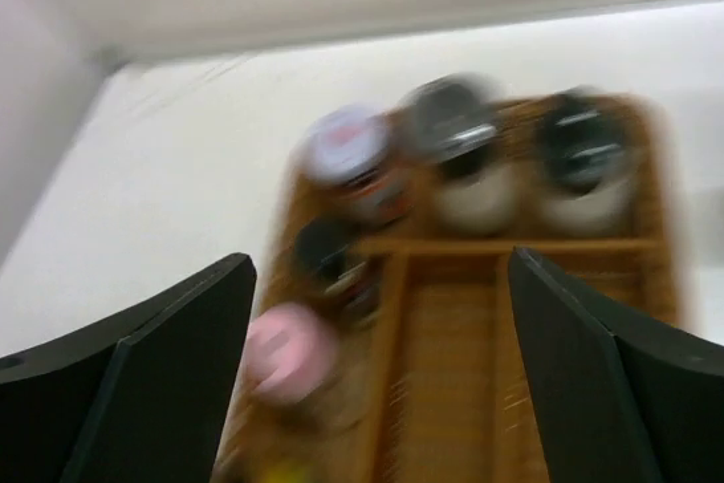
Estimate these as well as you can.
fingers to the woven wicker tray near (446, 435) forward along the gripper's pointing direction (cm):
2
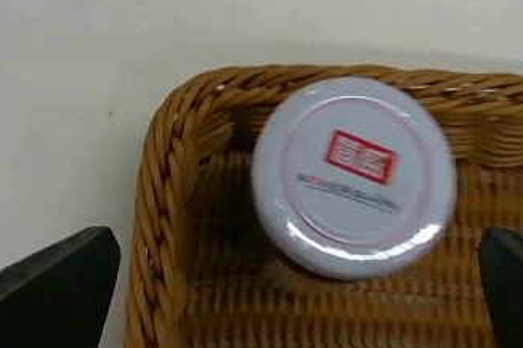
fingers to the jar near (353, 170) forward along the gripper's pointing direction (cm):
4
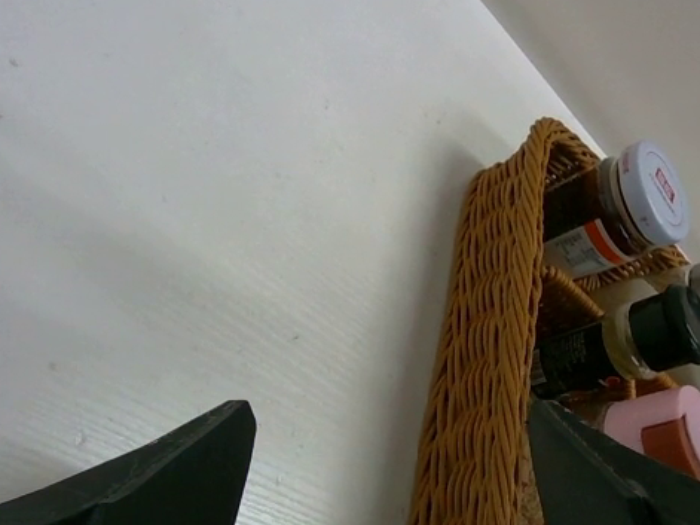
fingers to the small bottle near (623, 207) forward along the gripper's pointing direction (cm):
18
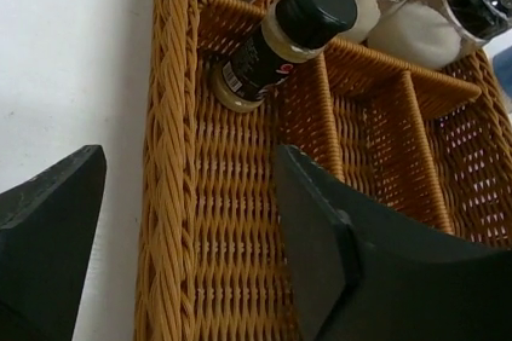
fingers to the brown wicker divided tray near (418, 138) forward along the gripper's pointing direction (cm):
11
